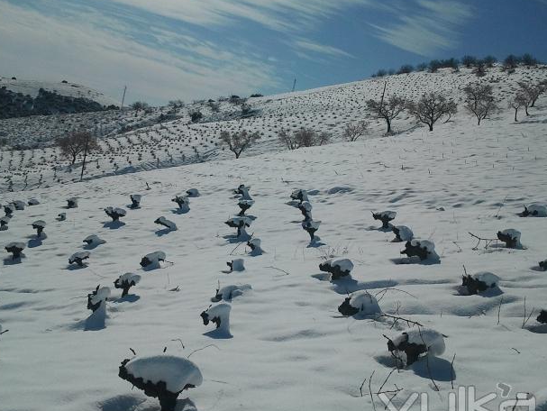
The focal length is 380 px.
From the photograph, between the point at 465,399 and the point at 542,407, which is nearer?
the point at 542,407

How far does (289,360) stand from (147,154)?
42.1 metres

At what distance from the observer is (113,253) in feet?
33.7

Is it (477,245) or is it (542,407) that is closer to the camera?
(542,407)

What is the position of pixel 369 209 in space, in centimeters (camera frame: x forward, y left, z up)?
(1146, -289, -11)

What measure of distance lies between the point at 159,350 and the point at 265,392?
5.08 feet

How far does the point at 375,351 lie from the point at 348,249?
14.8 ft

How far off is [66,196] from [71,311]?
15.4 m

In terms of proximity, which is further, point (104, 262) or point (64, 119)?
point (64, 119)

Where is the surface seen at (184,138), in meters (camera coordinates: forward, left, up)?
(50.60, 11.87, 9.00)

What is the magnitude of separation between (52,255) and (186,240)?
360 cm

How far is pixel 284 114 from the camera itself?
6237 cm

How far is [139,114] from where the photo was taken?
7747 cm

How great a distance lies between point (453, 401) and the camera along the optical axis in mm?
2968

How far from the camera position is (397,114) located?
4621 centimetres

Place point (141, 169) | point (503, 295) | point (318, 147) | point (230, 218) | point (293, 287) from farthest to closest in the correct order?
point (141, 169) → point (318, 147) → point (230, 218) → point (293, 287) → point (503, 295)

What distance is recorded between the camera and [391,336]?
13.3 ft

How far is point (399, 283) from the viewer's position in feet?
19.2

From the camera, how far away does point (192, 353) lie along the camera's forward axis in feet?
13.2

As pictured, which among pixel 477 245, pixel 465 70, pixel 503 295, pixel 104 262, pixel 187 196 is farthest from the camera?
pixel 465 70

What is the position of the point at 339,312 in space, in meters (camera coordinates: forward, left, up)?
(5.05, -0.86, -1.38)

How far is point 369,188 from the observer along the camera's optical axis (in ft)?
44.5

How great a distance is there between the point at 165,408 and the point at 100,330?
286 cm
